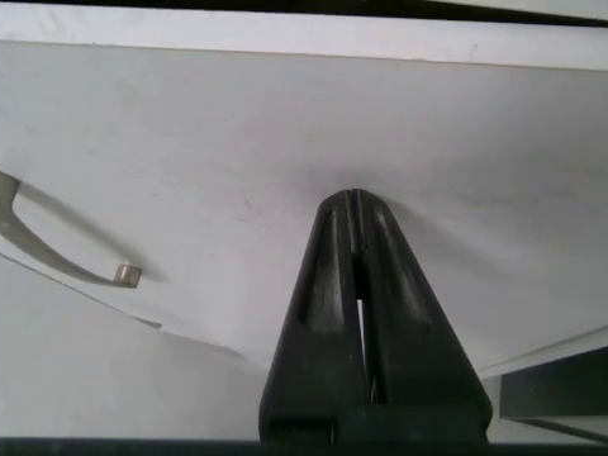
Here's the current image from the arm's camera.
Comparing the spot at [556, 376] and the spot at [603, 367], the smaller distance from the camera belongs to the spot at [603, 367].
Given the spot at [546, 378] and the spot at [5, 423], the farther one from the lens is the spot at [5, 423].
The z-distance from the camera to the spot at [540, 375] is 650 mm.
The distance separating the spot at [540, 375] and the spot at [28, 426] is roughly 928 mm.
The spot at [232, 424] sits 823 mm from the camera.
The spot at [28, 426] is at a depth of 804 mm.
